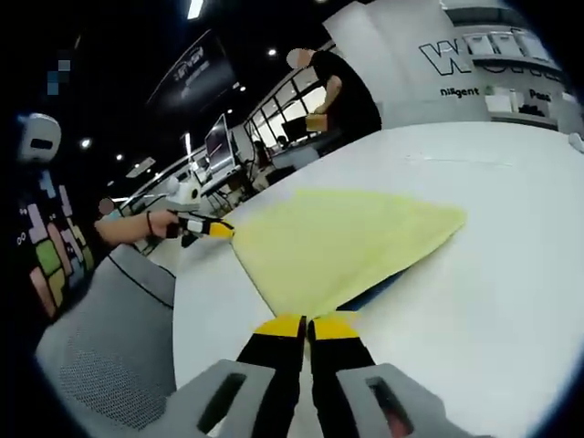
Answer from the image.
From the point at (328, 148), how far is the point at (284, 235) (m)? 2.19
What's the camera depth reading for the point at (369, 214) (m)? 0.24
Find the distance between the point at (411, 114) and the camera. Give it in m. 0.83
What's the z-distance of the point at (189, 202) from the camera (m)? 0.36
depth from camera for the point at (328, 148)
Give it in m. 2.21
